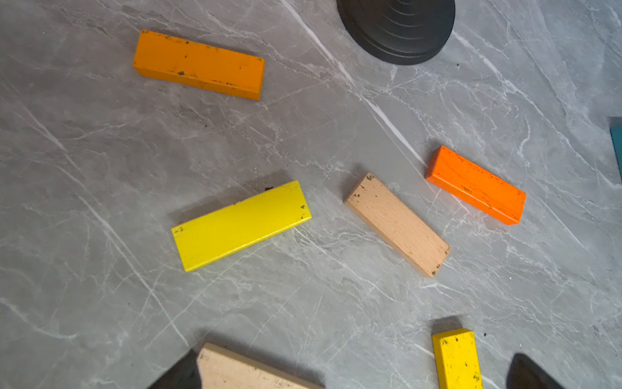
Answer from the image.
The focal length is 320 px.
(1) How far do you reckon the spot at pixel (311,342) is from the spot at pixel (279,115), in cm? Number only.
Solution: 16.5
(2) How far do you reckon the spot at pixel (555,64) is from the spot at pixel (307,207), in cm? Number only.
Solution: 30.8
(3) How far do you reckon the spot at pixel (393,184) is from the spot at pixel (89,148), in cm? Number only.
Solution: 22.3
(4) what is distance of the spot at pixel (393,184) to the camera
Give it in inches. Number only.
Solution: 10.3
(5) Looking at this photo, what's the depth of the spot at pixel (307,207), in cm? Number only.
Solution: 23.5
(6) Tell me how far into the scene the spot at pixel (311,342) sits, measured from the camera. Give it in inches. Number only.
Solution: 9.1
